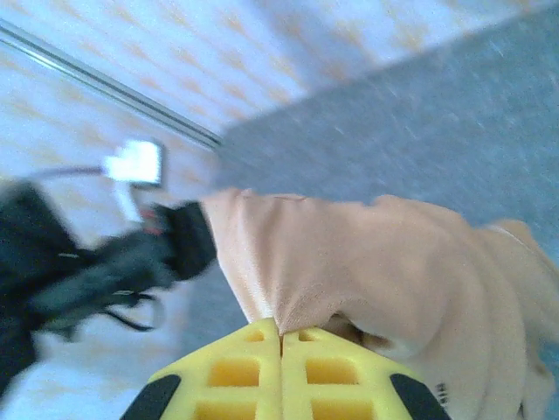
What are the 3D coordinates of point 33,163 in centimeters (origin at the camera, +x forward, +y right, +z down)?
(64.5, -47.6, -8.4)

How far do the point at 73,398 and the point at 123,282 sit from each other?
56.3cm

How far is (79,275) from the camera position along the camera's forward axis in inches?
10.50

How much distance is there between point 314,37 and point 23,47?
54.4cm

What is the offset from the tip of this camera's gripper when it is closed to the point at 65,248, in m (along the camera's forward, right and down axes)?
(0.169, -0.169, -0.004)

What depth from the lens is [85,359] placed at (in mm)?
677

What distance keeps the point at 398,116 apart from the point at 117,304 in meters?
0.460

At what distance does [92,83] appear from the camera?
0.715 meters

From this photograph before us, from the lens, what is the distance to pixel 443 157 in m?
0.462

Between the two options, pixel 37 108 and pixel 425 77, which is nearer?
pixel 425 77

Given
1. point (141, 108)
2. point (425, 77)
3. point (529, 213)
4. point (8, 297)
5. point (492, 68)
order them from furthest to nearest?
point (141, 108)
point (425, 77)
point (492, 68)
point (529, 213)
point (8, 297)

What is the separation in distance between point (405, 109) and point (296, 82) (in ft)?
0.762

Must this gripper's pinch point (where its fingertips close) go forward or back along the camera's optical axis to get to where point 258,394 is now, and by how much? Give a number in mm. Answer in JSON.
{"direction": "back", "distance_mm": 35}

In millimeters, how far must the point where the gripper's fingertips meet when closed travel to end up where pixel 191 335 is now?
705

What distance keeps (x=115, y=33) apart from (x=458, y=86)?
0.578 metres

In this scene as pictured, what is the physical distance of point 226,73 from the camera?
672 millimetres

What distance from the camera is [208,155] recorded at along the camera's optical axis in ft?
3.080

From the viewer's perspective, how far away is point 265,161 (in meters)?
0.727

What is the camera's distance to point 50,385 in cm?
63.2

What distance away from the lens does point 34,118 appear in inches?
25.66

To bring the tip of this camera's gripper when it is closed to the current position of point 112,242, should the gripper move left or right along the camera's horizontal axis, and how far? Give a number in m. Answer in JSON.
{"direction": "left", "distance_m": 0.140}

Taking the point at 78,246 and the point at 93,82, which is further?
the point at 93,82

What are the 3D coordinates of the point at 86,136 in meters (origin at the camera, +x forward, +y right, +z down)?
(0.717, -0.415, -0.150)

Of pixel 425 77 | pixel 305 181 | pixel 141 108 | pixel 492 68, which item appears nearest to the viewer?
pixel 492 68

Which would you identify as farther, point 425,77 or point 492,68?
point 425,77

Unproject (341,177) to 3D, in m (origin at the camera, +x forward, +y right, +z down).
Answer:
(0.572, 0.098, -0.050)

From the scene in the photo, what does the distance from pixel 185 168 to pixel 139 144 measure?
606 mm
